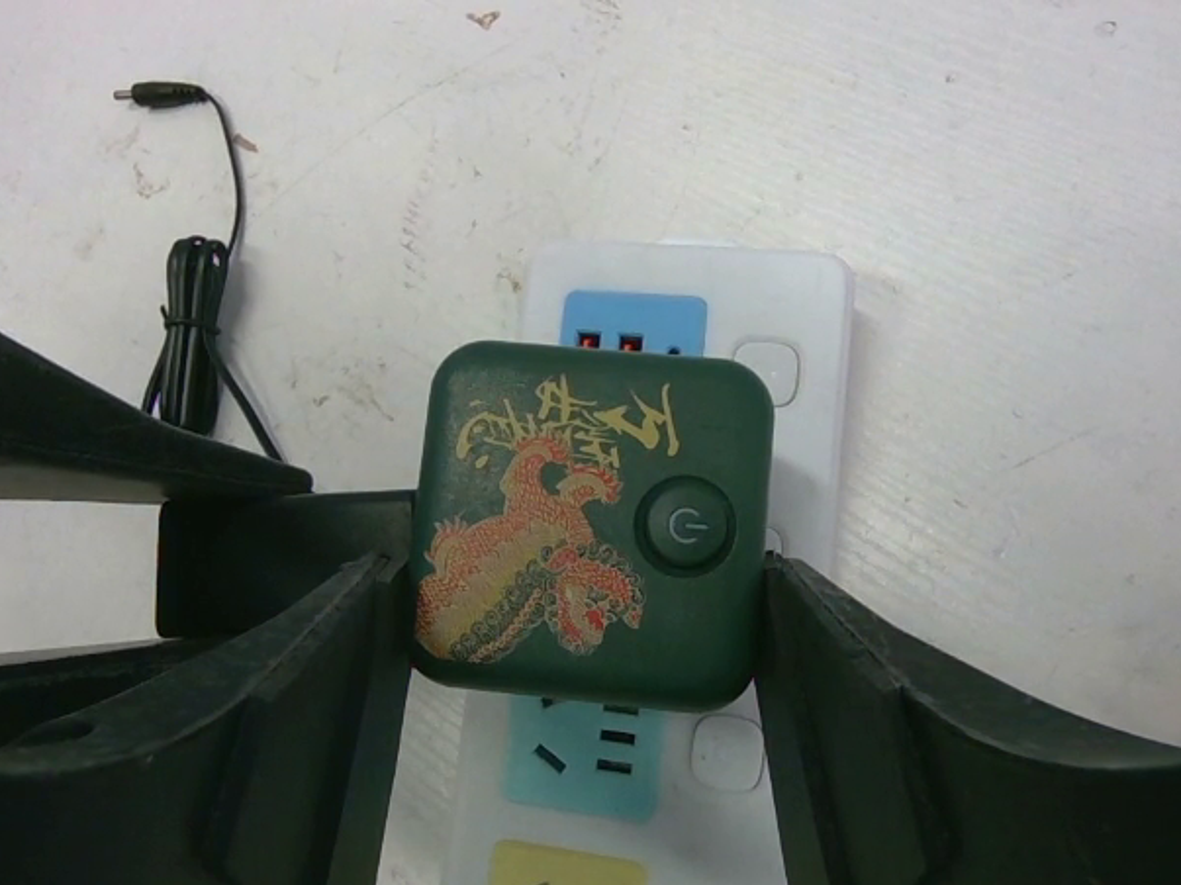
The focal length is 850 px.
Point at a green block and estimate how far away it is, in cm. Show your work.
Pixel: (596, 461)
Opposite edges: (415, 511), (763, 539)
Apparent size = sqrt((763 - 415)**2 + (539 - 511)**2) = 349 px
Actual size ~ 5.4 cm
Distance from the camera = focal length * actual size / apparent size = 850 * 5.4 / 349 = 13.2 cm
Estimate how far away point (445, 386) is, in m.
0.137
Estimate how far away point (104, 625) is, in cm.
27.0
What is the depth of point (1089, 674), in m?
0.192
